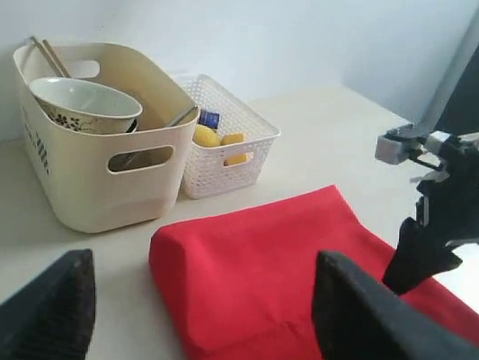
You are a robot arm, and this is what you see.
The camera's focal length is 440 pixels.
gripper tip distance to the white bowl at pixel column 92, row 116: 36.5 cm
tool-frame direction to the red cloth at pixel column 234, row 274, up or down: down
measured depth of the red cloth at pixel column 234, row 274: 49.6 cm
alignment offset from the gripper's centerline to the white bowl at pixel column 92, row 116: 11.6 cm to the left / 4.3 cm down
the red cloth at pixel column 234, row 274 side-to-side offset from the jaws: 3.3 cm to the right
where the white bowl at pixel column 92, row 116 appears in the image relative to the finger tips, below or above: above
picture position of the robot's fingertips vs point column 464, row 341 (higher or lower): higher
